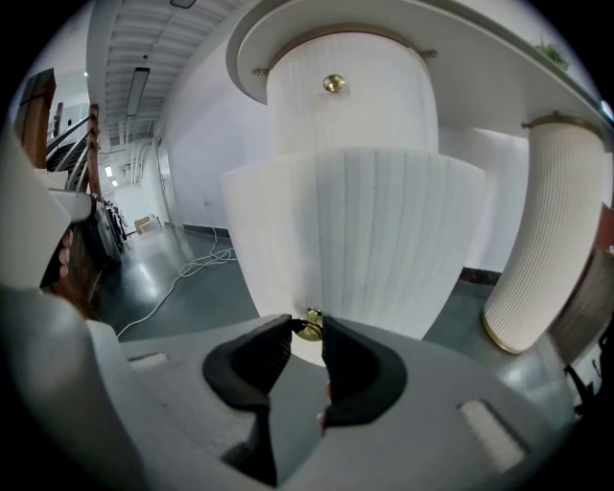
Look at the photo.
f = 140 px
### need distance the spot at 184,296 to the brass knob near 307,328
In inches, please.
~35.8 in.

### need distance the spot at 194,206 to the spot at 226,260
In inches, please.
~49.5 in.

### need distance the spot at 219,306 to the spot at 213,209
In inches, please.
~46.1 in.

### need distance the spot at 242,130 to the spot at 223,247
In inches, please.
~37.6 in.

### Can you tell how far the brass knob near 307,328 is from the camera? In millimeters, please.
~103 mm.

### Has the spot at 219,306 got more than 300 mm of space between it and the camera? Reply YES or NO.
YES.

